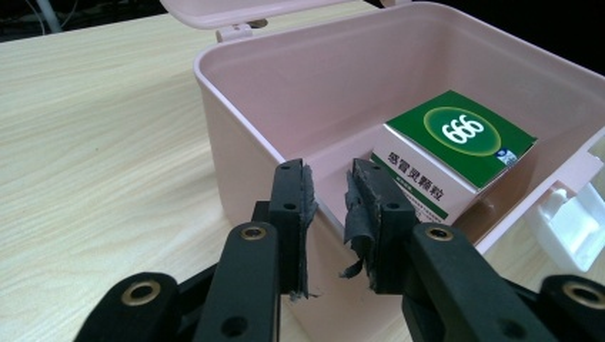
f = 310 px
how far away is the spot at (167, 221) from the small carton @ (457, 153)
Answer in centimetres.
21.4 centimetres.
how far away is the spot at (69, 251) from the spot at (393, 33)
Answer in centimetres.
29.4 centimetres.
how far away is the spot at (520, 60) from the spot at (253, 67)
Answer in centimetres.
19.2 centimetres.
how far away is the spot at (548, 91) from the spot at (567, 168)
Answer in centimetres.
11.8 centimetres.
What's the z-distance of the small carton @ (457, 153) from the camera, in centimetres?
20.6 centimetres.
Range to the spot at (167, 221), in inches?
9.3 inches.
